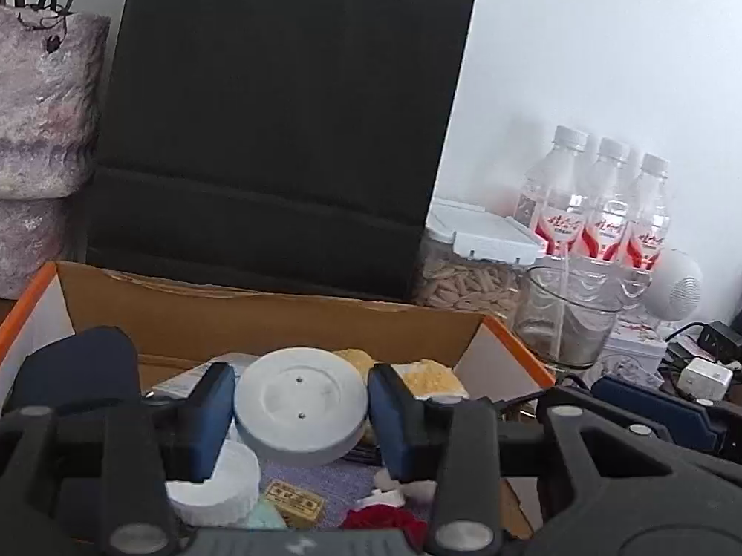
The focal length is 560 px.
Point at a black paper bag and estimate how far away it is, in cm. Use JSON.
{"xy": [286, 113], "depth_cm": 39.6}
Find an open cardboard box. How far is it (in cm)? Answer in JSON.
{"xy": [278, 318], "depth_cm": 38.9}
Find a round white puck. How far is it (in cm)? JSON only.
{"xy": [300, 405], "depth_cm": 14.4}
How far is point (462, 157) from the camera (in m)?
0.529
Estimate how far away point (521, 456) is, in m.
0.096
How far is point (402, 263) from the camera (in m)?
0.427
